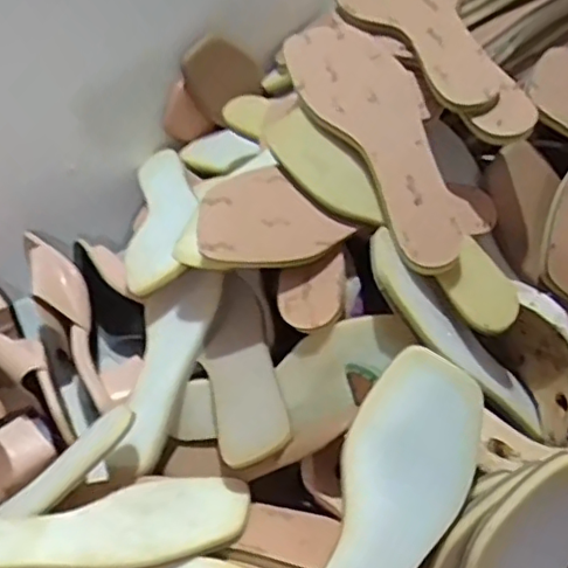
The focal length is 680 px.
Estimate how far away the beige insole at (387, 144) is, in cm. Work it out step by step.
Edges: (298, 32), (455, 263)
Actual span ~ 22.6 cm
Span in pixels = sqrt((455 - 298)**2 + (263 - 32)**2) = 279 px
Depth = focal length * actual span / span in pixels = 680 * 22.6 / 279 = 55.1 cm
